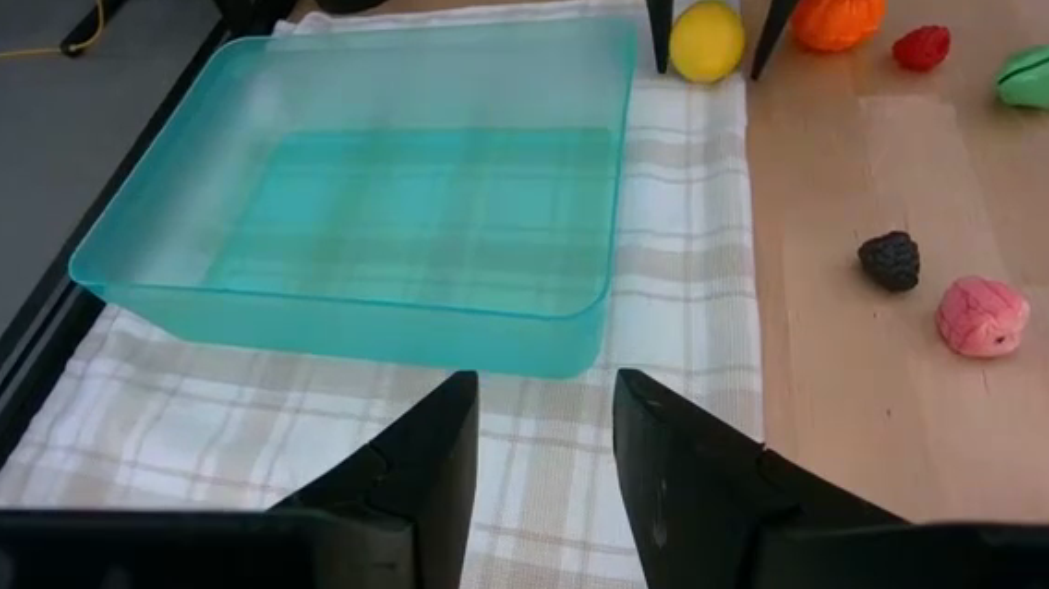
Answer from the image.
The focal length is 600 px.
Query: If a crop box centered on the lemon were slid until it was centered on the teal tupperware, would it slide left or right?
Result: left
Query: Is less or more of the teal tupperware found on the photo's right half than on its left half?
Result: less
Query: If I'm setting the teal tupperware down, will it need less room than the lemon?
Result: no
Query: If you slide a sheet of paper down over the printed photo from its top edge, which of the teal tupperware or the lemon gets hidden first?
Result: the lemon
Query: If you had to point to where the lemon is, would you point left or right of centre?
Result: right
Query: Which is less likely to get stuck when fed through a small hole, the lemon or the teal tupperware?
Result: the lemon
